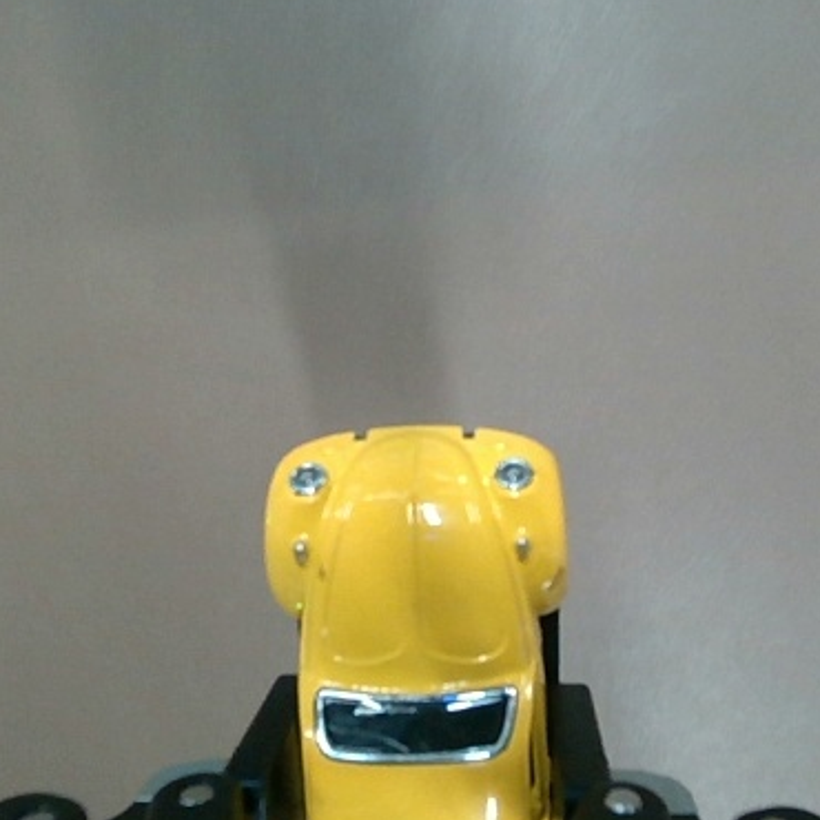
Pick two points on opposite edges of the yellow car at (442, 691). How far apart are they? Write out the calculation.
True size ≈ 3.7 cm
Opposite edges: (300, 691), (544, 691)
Size in pixels = 544 − 300 = 244 px
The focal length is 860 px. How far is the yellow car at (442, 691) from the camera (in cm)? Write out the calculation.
Depth = focal length × true size ÷ size in pixels = 860 × 3.7 ÷ 244 = 13.0 cm
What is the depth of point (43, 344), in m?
0.302
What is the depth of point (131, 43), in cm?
28.4
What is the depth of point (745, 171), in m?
0.284
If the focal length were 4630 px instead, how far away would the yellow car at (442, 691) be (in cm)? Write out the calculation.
Depth = focal length × true size ÷ size in pixels = 4630 × 3.7 ÷ 244 = 70.2 cm
